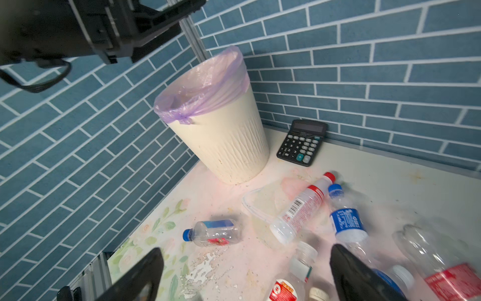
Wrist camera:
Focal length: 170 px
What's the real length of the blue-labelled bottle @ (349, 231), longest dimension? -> approximately 125 millimetres
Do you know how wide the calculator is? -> approximately 114 millimetres
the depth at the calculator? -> approximately 537 millimetres
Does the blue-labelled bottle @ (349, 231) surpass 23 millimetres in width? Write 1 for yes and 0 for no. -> 1
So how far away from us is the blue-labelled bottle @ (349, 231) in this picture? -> approximately 318 millimetres
